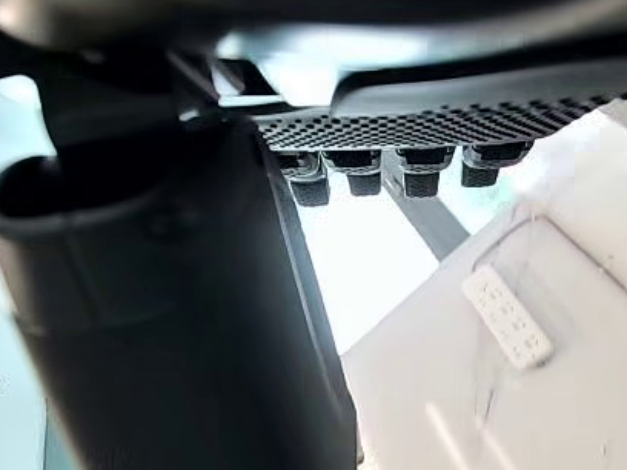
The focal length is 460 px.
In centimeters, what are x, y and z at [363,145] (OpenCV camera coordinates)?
(1.0, -1.8, 9.4)

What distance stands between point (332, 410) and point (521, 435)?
749mm

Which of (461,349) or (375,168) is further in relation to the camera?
(461,349)

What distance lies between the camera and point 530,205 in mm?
859

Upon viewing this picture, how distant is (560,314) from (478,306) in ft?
0.49

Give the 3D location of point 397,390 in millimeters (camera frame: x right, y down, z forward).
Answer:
(163, 309, 883)

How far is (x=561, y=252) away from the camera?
2.534ft

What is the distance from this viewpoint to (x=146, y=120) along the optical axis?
5.7cm

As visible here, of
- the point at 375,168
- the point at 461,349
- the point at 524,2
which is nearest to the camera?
the point at 524,2

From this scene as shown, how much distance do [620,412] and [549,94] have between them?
2.383 ft

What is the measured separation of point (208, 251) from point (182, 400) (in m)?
0.02

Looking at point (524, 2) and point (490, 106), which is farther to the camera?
point (490, 106)

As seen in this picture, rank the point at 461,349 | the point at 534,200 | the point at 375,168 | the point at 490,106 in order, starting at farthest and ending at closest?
the point at 461,349 > the point at 534,200 > the point at 375,168 > the point at 490,106

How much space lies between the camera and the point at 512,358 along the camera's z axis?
2.400ft

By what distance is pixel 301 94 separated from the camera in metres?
0.07

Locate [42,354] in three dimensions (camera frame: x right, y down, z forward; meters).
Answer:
(-0.029, 0.013, 0.054)

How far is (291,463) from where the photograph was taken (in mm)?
61

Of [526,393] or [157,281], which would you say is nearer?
[157,281]

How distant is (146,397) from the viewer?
0.06 m

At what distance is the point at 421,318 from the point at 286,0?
0.92 meters

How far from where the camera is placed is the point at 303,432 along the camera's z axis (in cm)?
6.3

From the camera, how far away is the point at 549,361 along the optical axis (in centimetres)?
69.9

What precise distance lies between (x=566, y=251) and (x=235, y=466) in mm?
844
